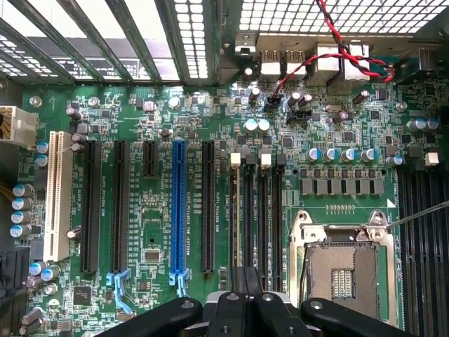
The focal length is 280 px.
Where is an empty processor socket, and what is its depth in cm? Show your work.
Location: (340, 271)
Edges: (304, 280), (375, 280)
Size in the image = 375 - 304 = 71 px
Actual size ≈ 5.2 cm
Depth = focal length × actual size / size in the image = 280 × 5.2 / 71 = 20.5 cm
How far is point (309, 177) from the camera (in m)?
0.20
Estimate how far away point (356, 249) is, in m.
0.20
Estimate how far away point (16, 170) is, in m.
0.19
